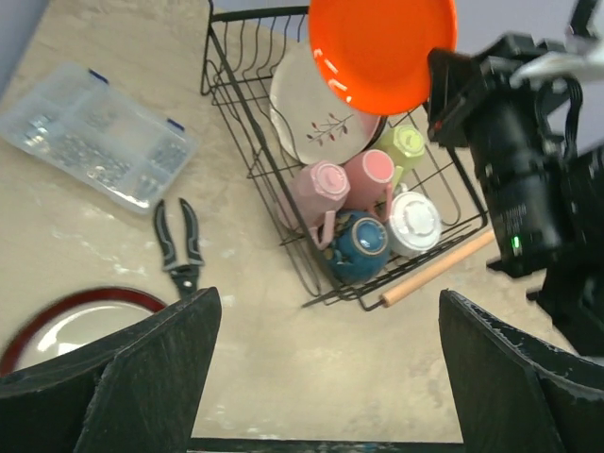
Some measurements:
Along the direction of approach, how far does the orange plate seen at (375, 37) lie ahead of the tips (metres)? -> approximately 0.326 m
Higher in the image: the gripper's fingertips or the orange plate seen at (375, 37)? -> the orange plate seen at (375, 37)
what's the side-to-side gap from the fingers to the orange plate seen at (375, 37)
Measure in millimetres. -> right by 33 mm
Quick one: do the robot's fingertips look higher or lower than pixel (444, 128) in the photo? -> lower
